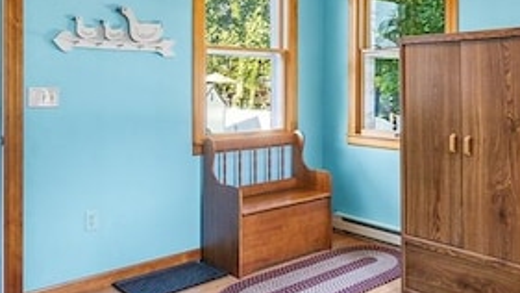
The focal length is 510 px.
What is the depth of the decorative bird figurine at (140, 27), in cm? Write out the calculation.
Edge pixels: (117, 10), (163, 32)
Real span ≈ 33.0 cm
Apparent span = √((163 - 117)² + (32 - 10)²) = 51 px
Distance from the camera = focal length · real span / apparent span = 510 · 33.0 / 51 = 330.0 cm
